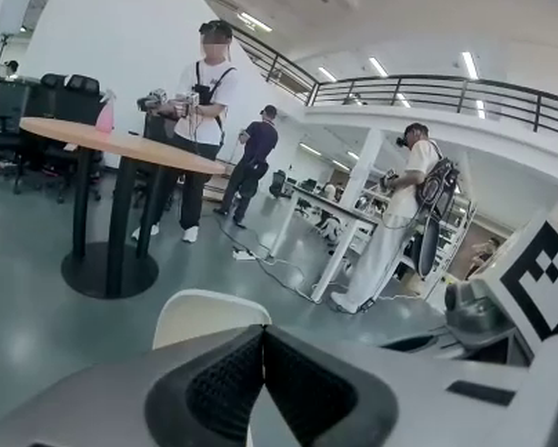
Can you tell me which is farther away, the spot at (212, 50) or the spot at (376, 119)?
The spot at (376, 119) sits farther back.
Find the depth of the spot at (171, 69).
Looks like 2.19 m.
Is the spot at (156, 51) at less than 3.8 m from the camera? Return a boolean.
True
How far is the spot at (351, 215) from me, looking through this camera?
I'd say 1.42 m.
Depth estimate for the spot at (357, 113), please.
3.78 m, roughly.
